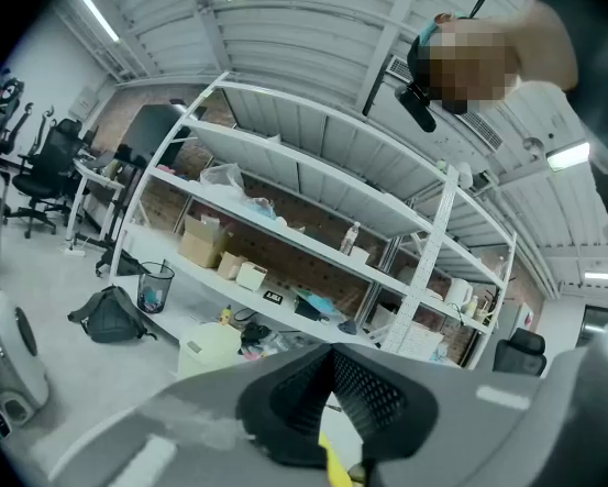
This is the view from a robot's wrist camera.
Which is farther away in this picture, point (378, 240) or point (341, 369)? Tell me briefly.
Point (378, 240), by depth.
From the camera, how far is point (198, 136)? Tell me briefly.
Roughly 115.9 cm.
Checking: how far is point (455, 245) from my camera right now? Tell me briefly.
85.2 cm, roughly.
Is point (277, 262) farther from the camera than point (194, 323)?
yes
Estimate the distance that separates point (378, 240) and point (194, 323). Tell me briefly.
168.0 cm
